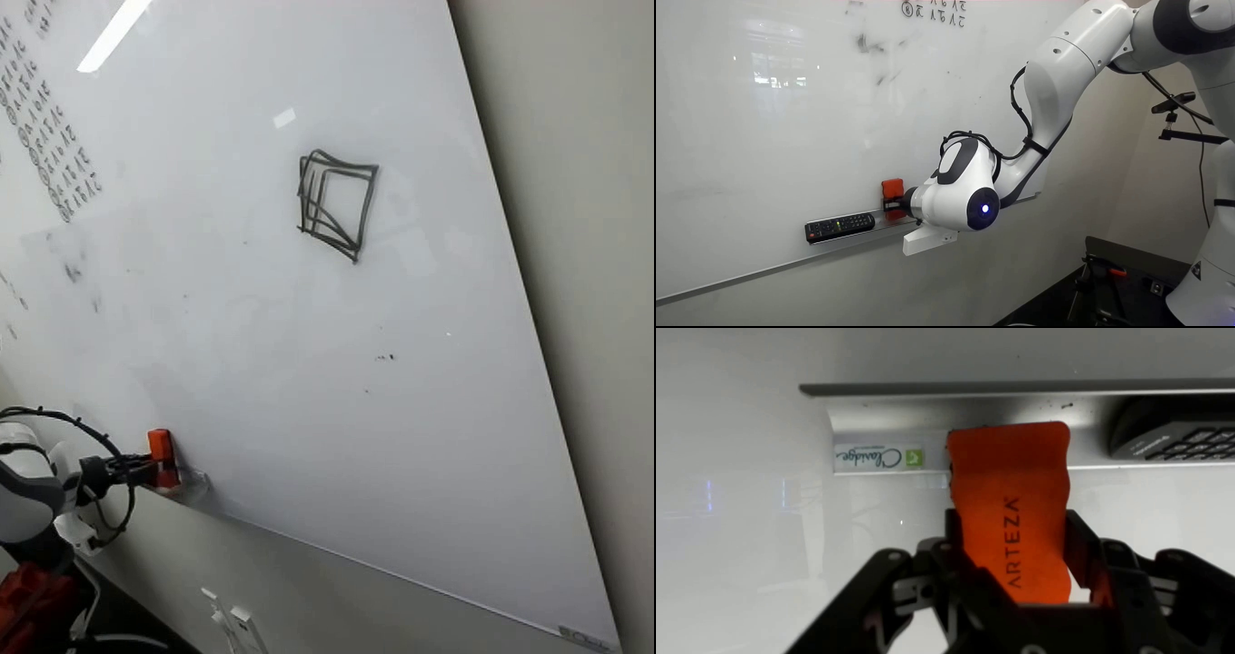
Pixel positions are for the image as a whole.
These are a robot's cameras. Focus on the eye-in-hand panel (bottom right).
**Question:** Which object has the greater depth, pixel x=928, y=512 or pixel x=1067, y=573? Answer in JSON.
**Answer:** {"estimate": "pixel x=928, y=512"}

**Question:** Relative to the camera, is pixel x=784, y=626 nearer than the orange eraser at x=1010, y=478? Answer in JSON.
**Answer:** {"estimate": false}

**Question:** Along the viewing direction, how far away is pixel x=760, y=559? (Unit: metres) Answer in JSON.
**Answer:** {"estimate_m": 0.218}

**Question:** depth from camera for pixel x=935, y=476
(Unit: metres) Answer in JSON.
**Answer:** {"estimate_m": 0.203}

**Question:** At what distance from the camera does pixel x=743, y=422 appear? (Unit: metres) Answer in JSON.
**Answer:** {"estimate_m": 0.197}

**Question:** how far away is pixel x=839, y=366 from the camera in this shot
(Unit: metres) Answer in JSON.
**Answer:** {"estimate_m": 0.191}

